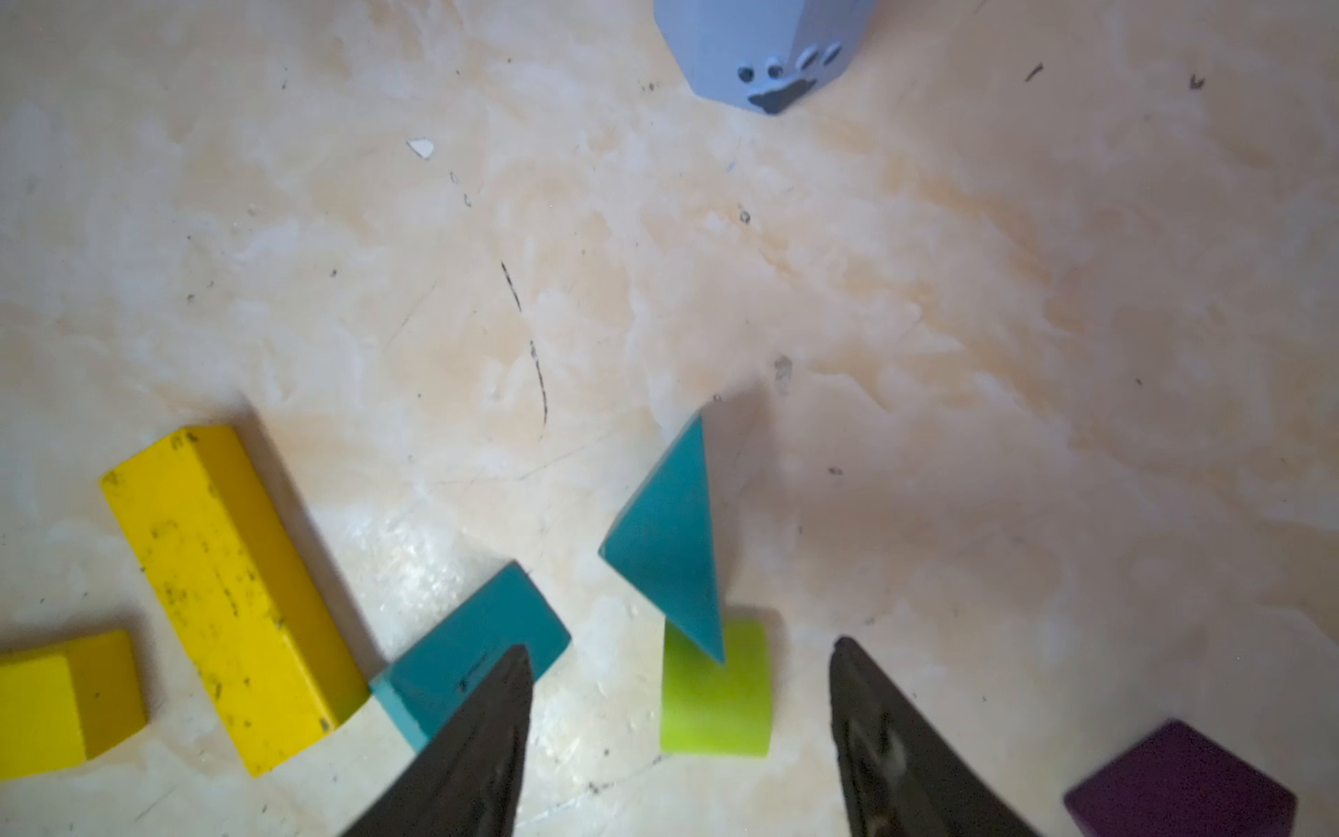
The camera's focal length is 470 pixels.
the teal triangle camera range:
11.3 centimeters
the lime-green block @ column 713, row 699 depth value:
12.6 centimeters
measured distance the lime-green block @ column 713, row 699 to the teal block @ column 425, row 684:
7.4 centimeters
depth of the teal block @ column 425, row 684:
11.9 centimeters
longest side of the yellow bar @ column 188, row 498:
8.9 centimeters
